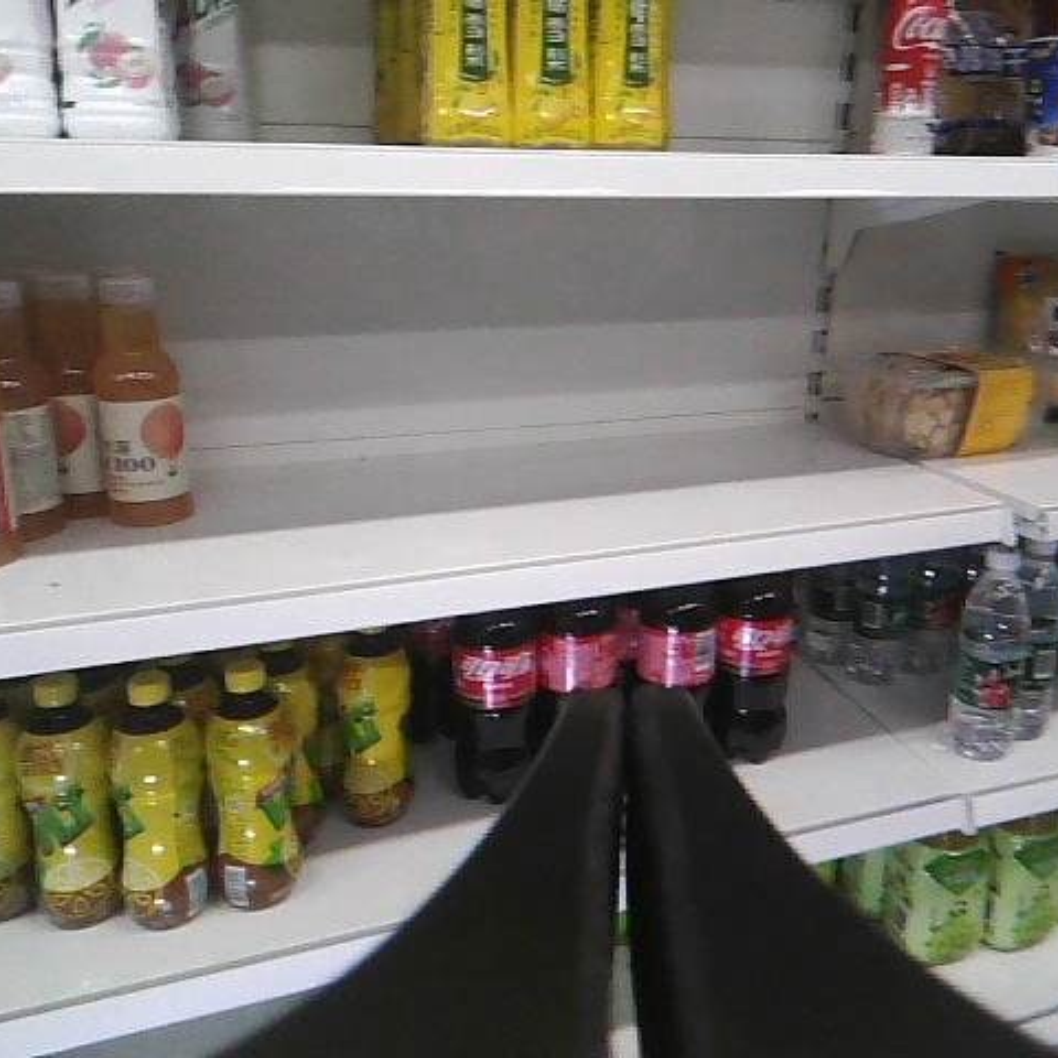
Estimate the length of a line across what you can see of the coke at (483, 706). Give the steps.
True size: about 6.4 cm
Endpoints: (458, 708), (529, 705)
Size in the image = sqrt((529 - 458)^2 + (708 - 705)^2) = 71 px
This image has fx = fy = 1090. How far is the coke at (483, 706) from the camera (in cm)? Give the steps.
Depth = focal length * true size / size in the image = 1090 * 6.4 / 71 = 98.3 cm
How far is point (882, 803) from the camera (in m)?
1.05
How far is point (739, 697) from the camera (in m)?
1.07
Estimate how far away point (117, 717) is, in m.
0.84
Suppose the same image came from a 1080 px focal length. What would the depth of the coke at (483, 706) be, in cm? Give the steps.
Depth = focal length * true size / size in the image = 1080 * 6.4 / 71 = 97.4 cm
